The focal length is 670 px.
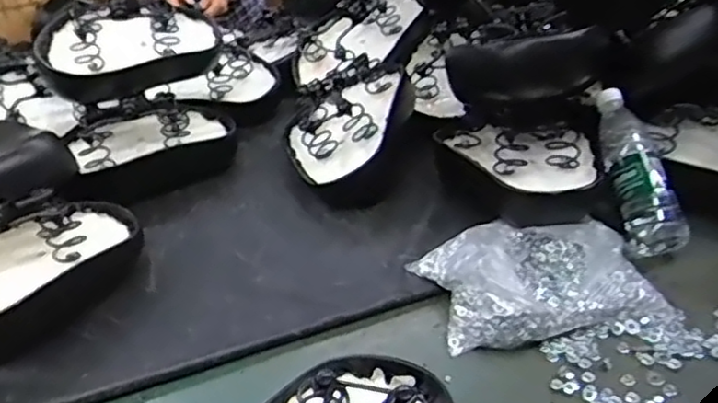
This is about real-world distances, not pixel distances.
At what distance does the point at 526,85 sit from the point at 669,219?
22.8 cm

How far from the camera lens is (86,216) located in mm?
861

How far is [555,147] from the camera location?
858 millimetres

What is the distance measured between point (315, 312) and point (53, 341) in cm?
29.8

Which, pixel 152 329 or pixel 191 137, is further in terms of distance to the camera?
pixel 191 137

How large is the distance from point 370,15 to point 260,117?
273mm

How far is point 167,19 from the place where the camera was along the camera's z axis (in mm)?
1075

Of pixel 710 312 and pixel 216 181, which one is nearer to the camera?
pixel 710 312

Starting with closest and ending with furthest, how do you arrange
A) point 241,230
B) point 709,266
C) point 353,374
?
point 353,374
point 709,266
point 241,230

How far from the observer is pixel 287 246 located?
0.89 metres

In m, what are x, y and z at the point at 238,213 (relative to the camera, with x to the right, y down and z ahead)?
(-0.173, 0.017, 0.967)

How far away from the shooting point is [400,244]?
862 mm

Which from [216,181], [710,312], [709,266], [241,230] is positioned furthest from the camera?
[216,181]

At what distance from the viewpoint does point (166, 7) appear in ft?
3.52

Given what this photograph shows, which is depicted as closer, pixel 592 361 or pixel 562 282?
pixel 592 361

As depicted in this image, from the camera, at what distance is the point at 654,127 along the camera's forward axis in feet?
2.93

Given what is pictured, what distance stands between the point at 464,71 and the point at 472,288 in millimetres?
279

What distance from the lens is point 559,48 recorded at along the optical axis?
0.78m

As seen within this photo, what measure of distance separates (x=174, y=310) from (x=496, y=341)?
0.37m

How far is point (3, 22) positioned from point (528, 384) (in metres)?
2.18

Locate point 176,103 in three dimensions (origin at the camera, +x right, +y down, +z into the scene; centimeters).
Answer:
(-29.5, -15.8, 108.6)

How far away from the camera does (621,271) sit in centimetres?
75.3

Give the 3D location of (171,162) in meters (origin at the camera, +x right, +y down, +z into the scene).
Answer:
(-0.280, -0.058, 1.004)
